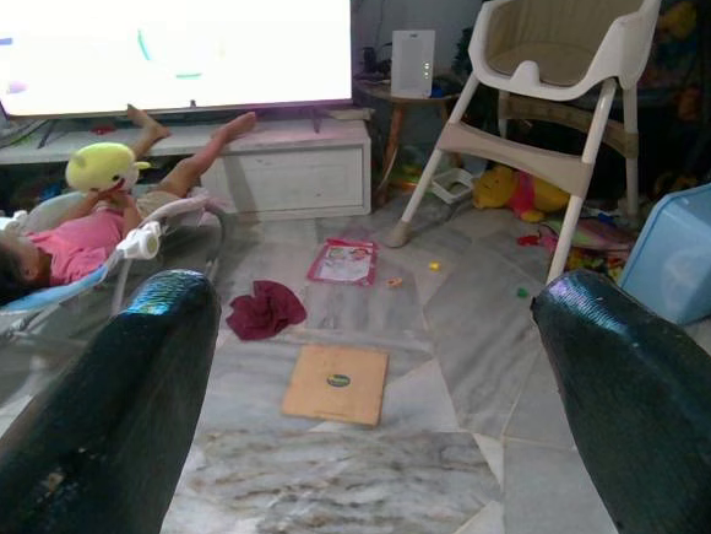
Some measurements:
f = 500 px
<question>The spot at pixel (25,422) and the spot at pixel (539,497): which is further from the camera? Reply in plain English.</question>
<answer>The spot at pixel (539,497), I'd say.</answer>
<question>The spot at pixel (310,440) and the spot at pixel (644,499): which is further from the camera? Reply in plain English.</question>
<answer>The spot at pixel (310,440), I'd say.</answer>
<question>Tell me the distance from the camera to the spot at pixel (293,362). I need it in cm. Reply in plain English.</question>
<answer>The depth is 115.0 cm.</answer>
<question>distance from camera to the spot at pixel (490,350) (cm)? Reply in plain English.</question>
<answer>Looks like 117.2 cm.</answer>
